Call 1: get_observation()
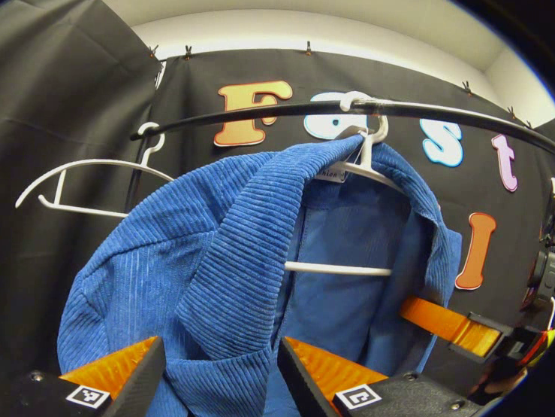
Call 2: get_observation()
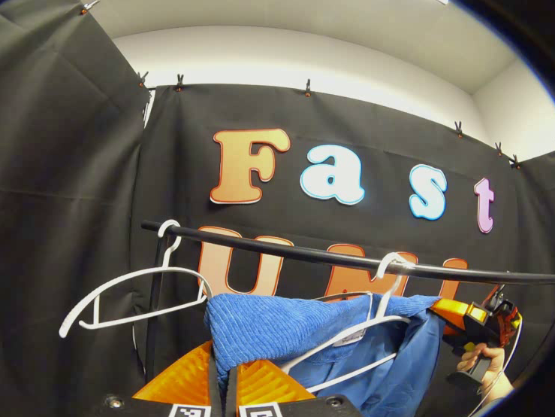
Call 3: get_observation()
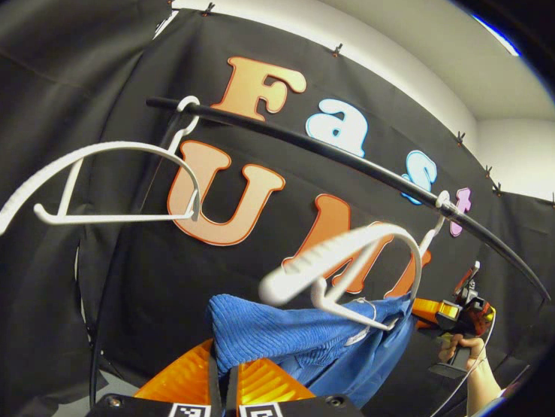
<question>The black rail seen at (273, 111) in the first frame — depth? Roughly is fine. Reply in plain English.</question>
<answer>Its depth is about 26 centimeters.</answer>
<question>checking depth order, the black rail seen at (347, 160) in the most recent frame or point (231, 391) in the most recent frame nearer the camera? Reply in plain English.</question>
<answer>Point (231, 391) in the most recent frame is nearer the lens.</answer>
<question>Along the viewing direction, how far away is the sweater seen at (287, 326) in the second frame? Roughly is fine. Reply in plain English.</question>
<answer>13 centimeters from the camera.</answer>
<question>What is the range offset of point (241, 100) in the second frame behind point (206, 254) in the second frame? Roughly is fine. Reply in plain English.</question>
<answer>Estimated 12 centimeters.</answer>
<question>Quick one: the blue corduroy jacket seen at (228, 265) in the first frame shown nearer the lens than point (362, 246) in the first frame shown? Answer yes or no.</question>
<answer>Yes</answer>
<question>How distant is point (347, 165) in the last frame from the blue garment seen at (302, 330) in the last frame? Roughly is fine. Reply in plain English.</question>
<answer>Just about 20 centimeters.</answer>
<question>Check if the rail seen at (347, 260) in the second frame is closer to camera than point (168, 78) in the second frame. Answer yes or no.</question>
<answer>Yes</answer>
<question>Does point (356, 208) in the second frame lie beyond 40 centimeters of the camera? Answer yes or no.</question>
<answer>Yes</answer>
